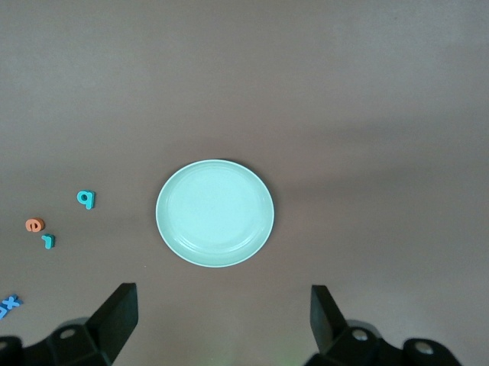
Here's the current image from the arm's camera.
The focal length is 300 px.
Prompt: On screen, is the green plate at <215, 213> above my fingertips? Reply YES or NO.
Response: YES.

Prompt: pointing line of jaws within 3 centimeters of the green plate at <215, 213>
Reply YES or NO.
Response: NO

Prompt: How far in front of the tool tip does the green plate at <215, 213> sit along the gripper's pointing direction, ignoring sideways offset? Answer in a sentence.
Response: Projected onto the approach axis, the distance from the fingertips to the green plate at <215, 213> comes to 355 millimeters.

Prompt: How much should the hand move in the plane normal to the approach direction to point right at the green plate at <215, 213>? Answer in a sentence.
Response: The in-plane displacement from the gripper axis to the green plate at <215, 213> amounts to 41 millimeters to the left and 32 millimeters down.

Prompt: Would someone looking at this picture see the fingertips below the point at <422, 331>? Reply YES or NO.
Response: NO.

